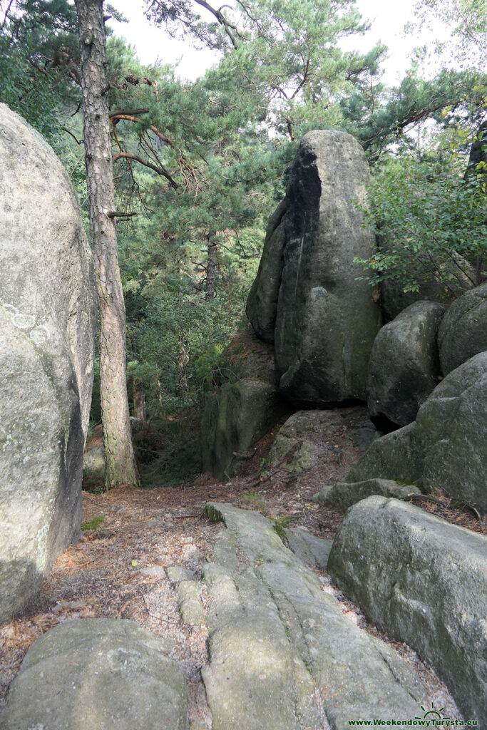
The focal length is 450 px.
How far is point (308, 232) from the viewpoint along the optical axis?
8.67 m

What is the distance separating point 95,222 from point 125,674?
294 inches

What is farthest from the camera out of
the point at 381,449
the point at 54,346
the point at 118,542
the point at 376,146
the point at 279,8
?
the point at 279,8

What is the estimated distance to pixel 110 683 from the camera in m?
2.04

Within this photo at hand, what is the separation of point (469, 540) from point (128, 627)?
2.31m

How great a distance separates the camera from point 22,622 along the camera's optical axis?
2668 millimetres

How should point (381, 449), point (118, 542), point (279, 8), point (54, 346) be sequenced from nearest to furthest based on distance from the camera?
point (54, 346) → point (118, 542) → point (381, 449) → point (279, 8)

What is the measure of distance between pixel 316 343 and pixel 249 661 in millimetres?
6291

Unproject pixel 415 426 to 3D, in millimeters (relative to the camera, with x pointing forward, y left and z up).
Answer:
(4750, -1829, -656)

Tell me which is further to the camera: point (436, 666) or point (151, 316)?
point (151, 316)

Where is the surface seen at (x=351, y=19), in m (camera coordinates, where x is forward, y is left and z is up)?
(17.55, -4.26, 13.58)

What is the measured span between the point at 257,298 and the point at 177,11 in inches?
245

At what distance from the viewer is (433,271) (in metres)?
6.82

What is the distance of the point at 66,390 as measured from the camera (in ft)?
11.5

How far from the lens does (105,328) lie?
8.09 meters

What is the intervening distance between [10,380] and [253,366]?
299 inches

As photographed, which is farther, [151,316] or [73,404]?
[151,316]

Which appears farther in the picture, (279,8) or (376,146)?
(279,8)

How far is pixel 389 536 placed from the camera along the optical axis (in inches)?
130

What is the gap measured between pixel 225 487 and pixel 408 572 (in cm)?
467

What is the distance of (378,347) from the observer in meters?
6.79

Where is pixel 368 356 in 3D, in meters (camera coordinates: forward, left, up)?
(7.97, -2.24, 0.16)

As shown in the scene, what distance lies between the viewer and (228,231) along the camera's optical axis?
1844cm
